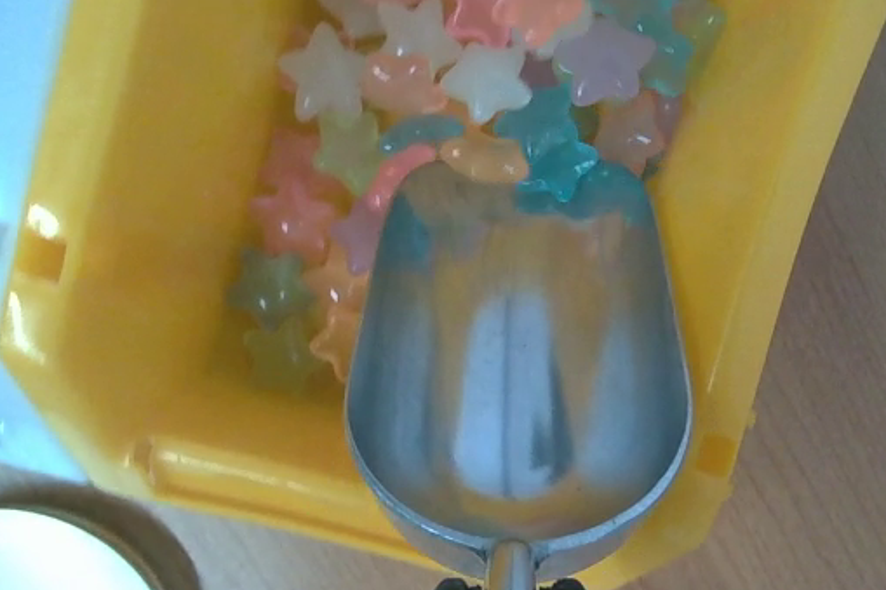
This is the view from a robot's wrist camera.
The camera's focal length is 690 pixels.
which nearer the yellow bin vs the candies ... The yellow bin
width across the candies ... 1.8 cm
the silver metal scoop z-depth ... 12.0 cm
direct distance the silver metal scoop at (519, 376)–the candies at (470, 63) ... 8.6 cm
